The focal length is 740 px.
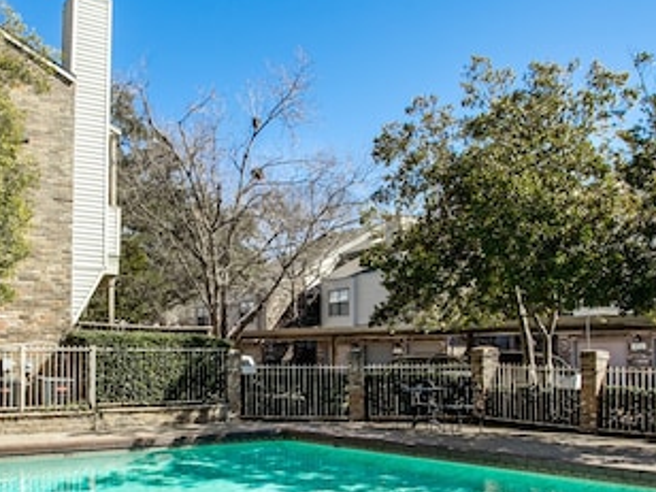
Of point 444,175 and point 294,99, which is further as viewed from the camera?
point 294,99

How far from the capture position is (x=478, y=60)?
17666 mm

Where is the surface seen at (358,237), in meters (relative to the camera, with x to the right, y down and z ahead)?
(1.35, -0.31, 33.87)

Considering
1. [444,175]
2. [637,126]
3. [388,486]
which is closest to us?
[388,486]

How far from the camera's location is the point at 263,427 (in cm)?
1556

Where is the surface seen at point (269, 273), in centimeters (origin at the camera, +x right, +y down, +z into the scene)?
(-215, 105, 2688)

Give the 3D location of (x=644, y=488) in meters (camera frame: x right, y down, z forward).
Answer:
(4.34, 3.35, 10.14)

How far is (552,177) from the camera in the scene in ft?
49.1

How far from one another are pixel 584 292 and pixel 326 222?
34.3 ft

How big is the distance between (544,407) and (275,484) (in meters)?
7.10

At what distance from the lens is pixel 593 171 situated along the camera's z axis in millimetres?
15710

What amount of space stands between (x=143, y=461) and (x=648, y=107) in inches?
433

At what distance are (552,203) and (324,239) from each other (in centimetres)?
1005

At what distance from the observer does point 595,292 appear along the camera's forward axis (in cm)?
1366

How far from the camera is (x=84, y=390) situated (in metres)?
15.5

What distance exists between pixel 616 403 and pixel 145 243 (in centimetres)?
2115

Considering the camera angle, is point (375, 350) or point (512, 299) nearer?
point (512, 299)

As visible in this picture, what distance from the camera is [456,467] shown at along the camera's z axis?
11941 millimetres

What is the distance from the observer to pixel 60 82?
62.5ft

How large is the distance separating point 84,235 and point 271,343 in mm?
16504

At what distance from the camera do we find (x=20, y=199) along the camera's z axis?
45.2 feet

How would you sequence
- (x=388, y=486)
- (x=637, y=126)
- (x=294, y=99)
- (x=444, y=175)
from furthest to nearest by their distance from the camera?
(x=294, y=99), (x=444, y=175), (x=637, y=126), (x=388, y=486)

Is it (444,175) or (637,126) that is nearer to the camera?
(637,126)
